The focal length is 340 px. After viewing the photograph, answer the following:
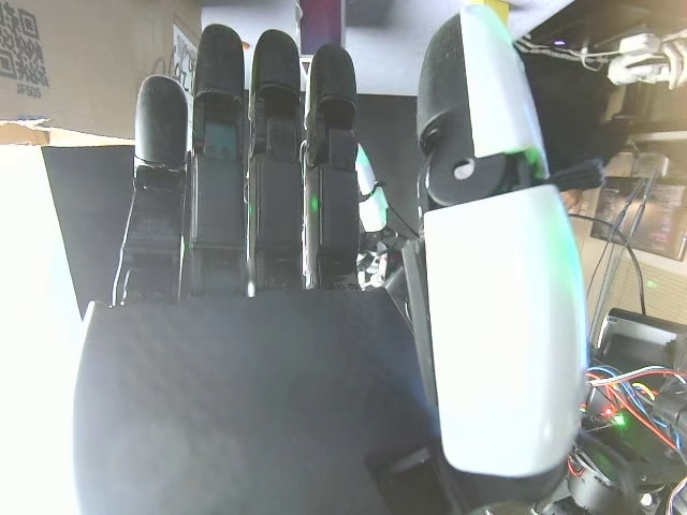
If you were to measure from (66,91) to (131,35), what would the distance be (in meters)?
0.078

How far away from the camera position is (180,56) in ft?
0.868

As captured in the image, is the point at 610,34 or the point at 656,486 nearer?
the point at 656,486

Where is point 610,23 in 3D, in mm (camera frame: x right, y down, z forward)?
(568, -544, 682)

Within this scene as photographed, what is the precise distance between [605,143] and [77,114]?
166.4 cm

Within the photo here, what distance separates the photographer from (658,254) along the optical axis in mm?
1866

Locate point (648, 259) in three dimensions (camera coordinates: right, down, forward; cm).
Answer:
(182.8, -10.5, 196.6)

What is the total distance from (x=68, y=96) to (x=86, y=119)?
14mm

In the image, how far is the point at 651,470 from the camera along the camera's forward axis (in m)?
0.260

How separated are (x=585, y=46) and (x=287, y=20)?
865mm

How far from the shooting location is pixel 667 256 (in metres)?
1.817

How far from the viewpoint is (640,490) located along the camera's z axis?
0.841 feet

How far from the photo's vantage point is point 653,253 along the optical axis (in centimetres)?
190.9

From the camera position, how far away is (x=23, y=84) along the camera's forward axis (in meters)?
0.119

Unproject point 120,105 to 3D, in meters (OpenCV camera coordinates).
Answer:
(-0.127, -0.097, 0.187)

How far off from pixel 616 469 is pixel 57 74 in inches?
17.46

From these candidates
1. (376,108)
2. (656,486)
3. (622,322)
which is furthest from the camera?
(376,108)

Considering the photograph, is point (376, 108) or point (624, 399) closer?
point (624, 399)

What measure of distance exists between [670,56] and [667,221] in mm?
1532

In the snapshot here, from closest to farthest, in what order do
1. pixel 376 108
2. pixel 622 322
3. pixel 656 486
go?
pixel 656 486
pixel 622 322
pixel 376 108

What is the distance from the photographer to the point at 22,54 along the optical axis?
11.8 centimetres

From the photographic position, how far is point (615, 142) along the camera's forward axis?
1258 mm

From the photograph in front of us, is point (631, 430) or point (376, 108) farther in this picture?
point (376, 108)
